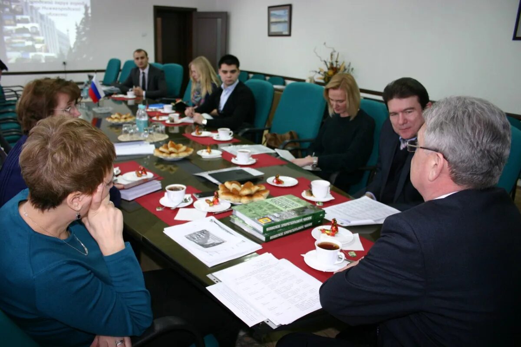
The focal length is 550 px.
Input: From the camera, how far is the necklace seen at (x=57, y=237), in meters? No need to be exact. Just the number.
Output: 1.58
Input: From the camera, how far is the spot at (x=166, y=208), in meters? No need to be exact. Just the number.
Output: 2.18
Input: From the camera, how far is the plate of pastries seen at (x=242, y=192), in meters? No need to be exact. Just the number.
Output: 2.23
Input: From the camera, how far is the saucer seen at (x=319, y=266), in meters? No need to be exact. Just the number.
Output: 1.79
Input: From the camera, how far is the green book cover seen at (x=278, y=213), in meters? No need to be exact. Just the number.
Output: 2.04
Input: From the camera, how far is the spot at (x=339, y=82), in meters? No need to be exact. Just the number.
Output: 3.09
